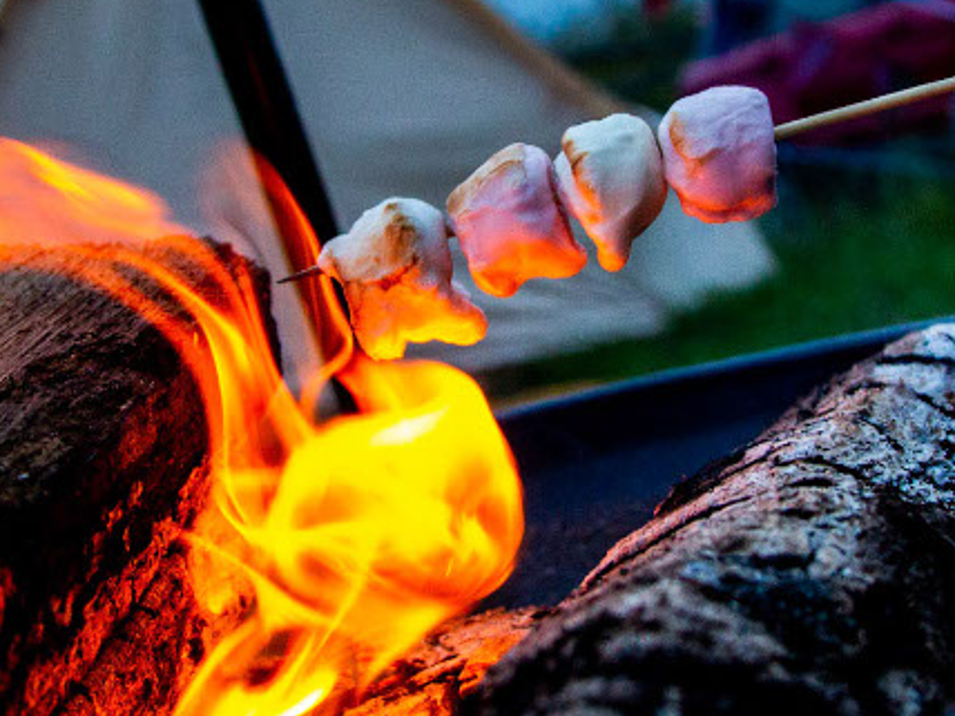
**Question:** Can the hand, opened 0.01 metres, get around the marshmallow on skewer at pixel 402,279?
**Answer:** nope

